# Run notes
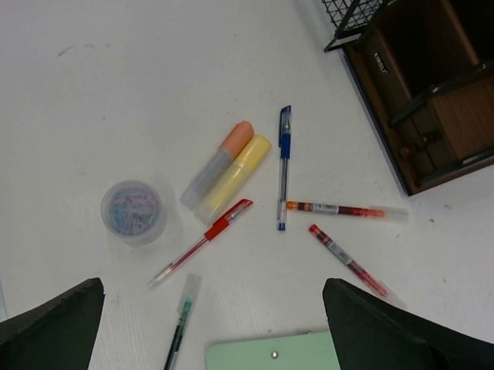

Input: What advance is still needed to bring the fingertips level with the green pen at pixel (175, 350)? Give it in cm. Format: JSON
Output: {"value_cm": 8.5}
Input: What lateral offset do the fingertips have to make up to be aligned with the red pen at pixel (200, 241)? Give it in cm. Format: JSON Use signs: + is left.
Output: {"left_cm": 1.5}
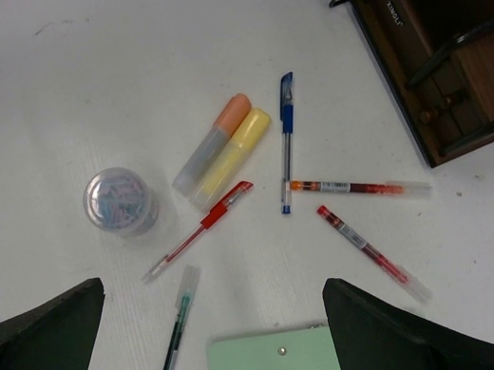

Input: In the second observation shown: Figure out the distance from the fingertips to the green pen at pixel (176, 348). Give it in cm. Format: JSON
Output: {"value_cm": 23.9}
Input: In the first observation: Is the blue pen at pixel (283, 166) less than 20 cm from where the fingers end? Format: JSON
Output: {"value": false}
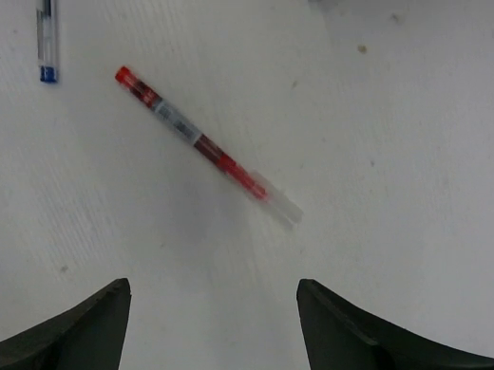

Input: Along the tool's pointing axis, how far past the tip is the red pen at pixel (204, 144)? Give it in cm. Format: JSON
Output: {"value_cm": 10.6}
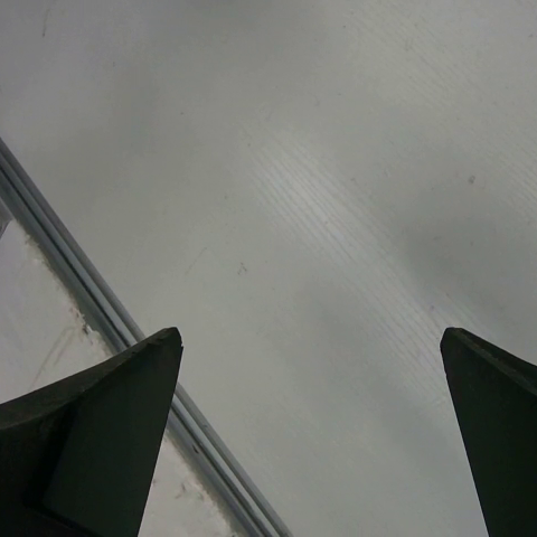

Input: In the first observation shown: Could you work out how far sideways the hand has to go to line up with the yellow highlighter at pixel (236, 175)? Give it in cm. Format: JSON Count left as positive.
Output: {"left_cm": -2.4}
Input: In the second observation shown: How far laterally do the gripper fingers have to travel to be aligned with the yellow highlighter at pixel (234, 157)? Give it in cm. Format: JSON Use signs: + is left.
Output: {"left_cm": -2.0}
